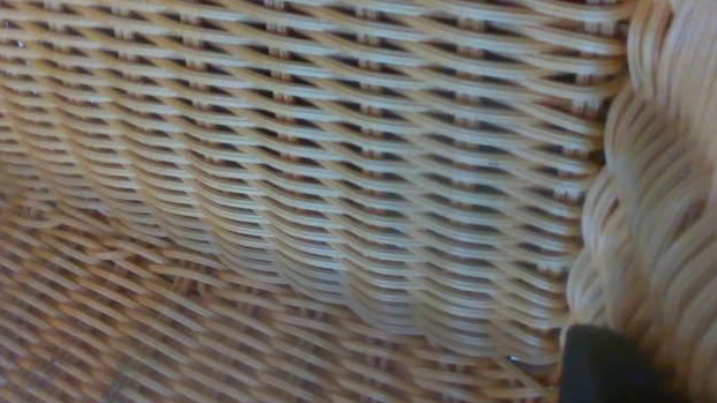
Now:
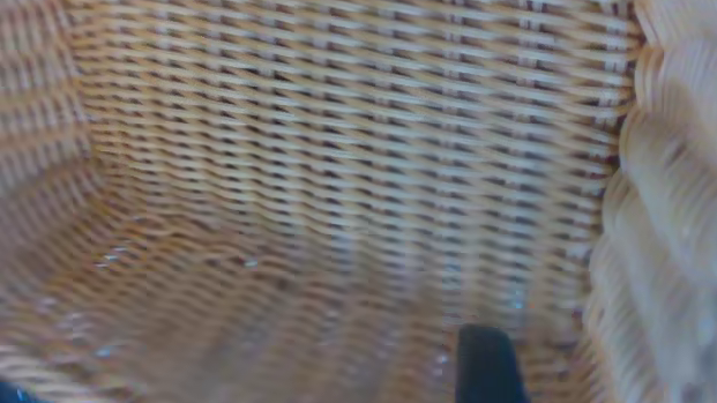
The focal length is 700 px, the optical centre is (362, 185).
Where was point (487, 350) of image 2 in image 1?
on the gripper
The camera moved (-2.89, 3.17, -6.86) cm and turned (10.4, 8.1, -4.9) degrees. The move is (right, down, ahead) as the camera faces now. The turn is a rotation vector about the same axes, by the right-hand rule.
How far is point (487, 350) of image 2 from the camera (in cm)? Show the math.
Match in image 1: it moves with the camera, so can't triangulate
Estimated depth ≈ 11.2 cm
